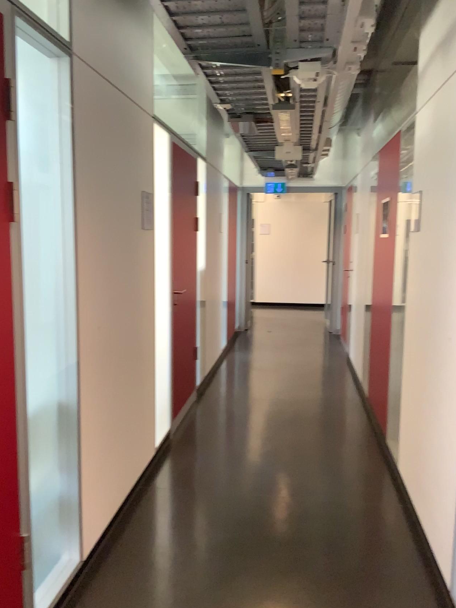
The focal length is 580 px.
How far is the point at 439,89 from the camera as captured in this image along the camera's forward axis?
102 inches

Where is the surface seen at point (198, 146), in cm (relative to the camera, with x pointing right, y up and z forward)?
(-24, 130, 478)

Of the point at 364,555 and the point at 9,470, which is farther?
the point at 364,555

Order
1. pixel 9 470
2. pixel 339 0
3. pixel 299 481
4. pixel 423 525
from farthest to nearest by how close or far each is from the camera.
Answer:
pixel 299 481
pixel 423 525
pixel 339 0
pixel 9 470

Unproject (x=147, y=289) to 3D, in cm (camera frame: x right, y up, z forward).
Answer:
(-48, 9, 347)

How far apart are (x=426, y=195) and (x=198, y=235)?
98.0 inches

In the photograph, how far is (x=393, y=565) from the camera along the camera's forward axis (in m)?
2.56

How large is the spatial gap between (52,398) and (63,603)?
814 millimetres

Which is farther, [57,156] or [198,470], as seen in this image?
[198,470]

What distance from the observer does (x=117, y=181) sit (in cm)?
280

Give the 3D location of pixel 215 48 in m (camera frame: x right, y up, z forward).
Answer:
(-0.06, 1.17, 2.67)

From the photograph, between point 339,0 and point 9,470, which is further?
point 339,0

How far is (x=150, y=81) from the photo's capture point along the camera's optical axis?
3.42 meters

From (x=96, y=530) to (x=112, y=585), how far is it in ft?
0.87

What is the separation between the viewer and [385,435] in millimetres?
3868

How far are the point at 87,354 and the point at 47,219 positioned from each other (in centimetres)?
60

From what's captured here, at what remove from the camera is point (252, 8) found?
2238 mm

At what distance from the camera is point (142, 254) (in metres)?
3.33

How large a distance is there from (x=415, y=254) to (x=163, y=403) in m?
1.94

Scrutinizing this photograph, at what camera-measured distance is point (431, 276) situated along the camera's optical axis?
104 inches

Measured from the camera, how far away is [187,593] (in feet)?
7.76

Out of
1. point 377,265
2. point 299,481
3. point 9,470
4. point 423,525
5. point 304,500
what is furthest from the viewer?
point 377,265

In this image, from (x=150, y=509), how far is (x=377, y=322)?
6.91ft
